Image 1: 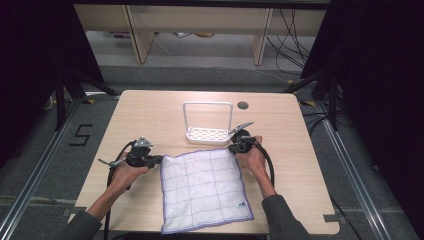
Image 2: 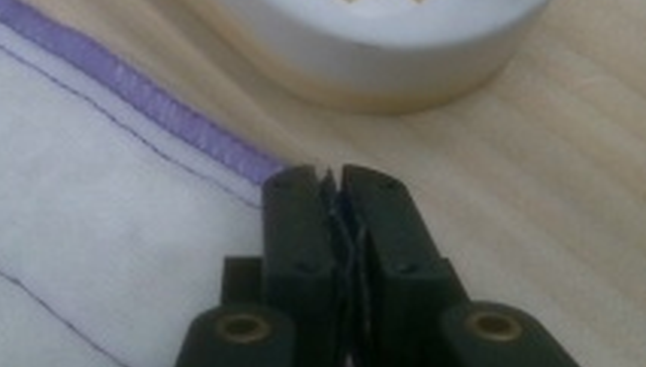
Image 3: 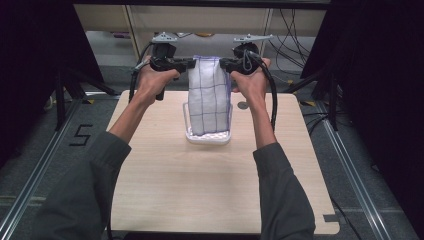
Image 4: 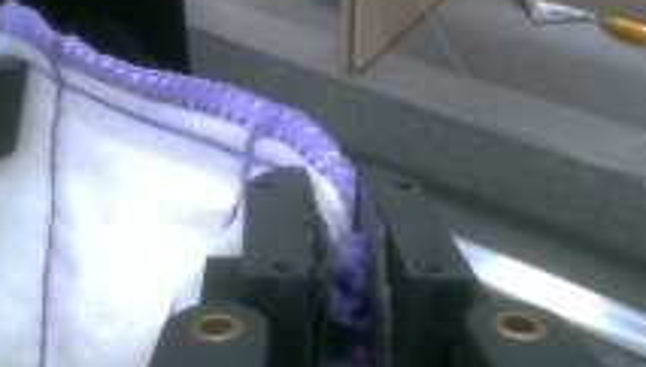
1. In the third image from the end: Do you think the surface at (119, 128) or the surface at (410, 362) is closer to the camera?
surface at (410, 362)
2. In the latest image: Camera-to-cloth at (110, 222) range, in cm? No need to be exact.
12
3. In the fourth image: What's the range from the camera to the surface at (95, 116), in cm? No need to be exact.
12
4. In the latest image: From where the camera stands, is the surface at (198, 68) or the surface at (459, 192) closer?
surface at (459, 192)
